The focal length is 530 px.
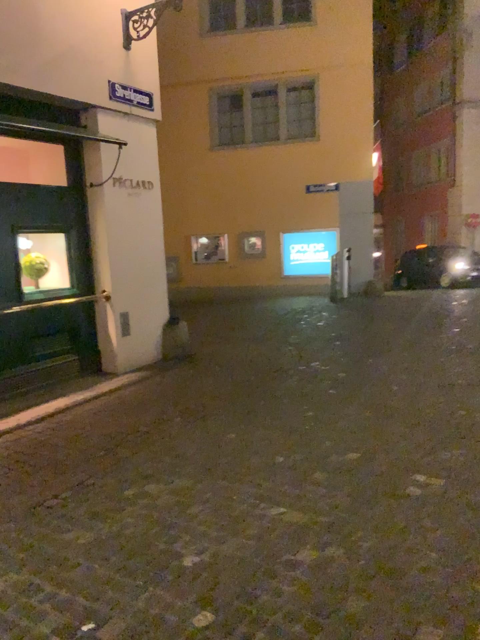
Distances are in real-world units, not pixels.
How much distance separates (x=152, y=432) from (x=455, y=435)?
2.33m

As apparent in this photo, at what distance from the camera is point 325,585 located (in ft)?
7.64

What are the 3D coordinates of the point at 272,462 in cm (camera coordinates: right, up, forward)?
(23, -102, 363)

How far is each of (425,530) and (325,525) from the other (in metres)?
0.50

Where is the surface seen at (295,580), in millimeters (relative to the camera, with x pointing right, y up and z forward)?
(249, -1185, 2373)

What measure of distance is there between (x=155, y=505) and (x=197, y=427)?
4.29 ft

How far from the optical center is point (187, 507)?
121 inches

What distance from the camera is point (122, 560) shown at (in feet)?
8.56

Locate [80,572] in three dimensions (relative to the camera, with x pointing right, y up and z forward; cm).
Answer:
(-76, -123, 254)

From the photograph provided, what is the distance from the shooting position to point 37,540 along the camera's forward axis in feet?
9.43

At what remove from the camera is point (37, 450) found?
13.6 ft

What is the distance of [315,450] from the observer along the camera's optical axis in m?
3.79

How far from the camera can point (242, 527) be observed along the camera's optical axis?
2822mm

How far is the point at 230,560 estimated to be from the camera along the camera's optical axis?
255 centimetres

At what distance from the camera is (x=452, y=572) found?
237 cm
